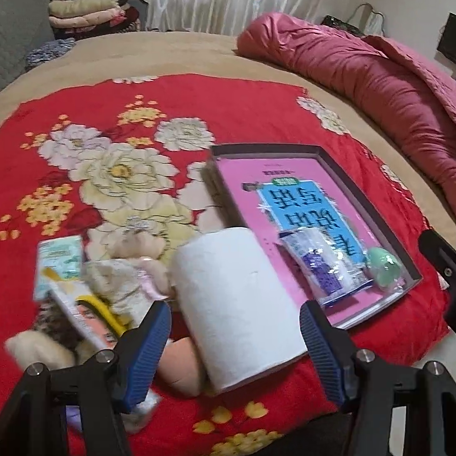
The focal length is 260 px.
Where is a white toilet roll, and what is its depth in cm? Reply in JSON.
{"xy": [240, 290], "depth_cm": 18.9}
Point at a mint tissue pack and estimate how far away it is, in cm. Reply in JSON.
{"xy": [59, 265], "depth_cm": 21.1}
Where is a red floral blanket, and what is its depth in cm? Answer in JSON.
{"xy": [247, 110], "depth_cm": 53.9}
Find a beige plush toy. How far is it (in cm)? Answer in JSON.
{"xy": [132, 248], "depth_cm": 23.9}
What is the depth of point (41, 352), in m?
0.114
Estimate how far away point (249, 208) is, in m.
0.340
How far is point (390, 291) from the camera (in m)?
0.303
